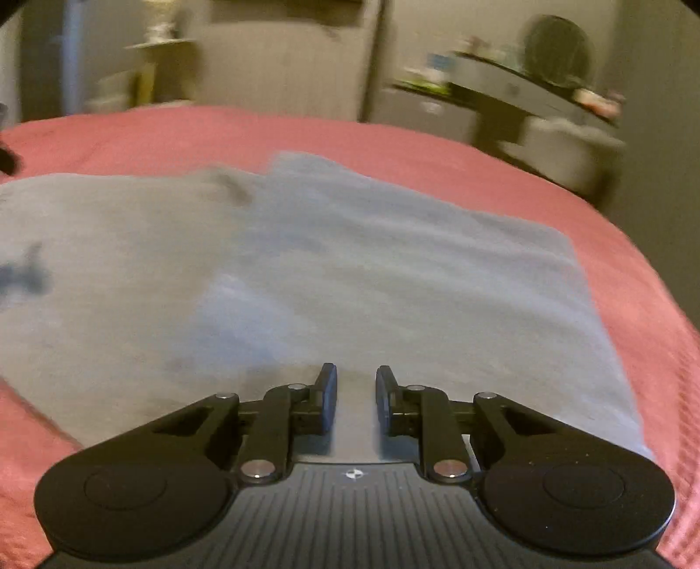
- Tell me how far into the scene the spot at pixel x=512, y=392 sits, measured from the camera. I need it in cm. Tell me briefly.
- The spot at pixel x=512, y=392 sits 17.0 cm from the camera.
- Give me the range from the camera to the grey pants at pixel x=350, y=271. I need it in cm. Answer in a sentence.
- The range from the camera to the grey pants at pixel x=350, y=271 is 21.7 cm.
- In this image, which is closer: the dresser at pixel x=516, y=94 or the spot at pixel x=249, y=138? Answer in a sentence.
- Of the dresser at pixel x=516, y=94 and the spot at pixel x=249, y=138, nearest the camera position is the spot at pixel x=249, y=138.
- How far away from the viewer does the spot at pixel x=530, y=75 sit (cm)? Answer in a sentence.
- Seen from the camera, the spot at pixel x=530, y=75 lies at a depth of 125.7 cm.
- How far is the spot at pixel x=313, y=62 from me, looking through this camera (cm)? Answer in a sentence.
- Relative to the camera, the spot at pixel x=313, y=62 sits at a depth of 147.1 cm.
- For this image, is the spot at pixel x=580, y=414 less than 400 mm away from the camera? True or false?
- true
